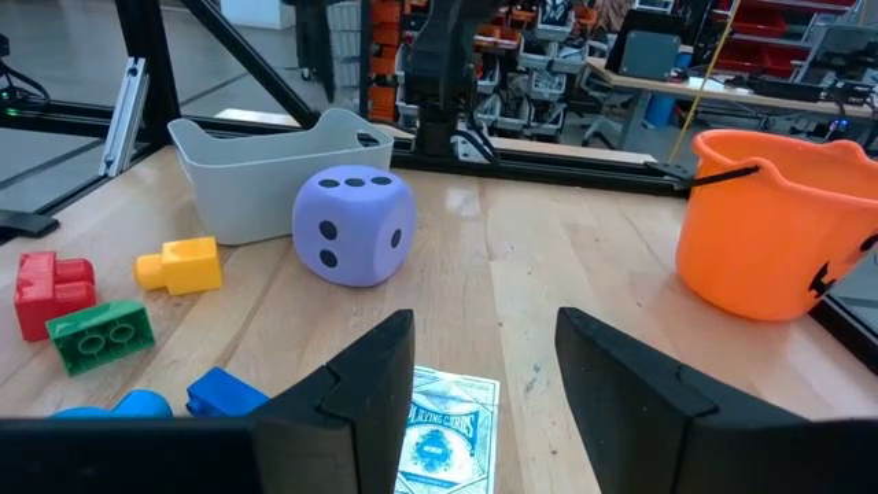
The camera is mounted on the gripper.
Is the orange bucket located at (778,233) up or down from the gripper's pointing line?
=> down
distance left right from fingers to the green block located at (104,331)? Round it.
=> left by 9 inches
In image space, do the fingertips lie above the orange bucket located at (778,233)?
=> no
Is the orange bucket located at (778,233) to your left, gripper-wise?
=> no
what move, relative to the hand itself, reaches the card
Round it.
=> left by 0 inches, down by 5 inches, forward by 4 inches
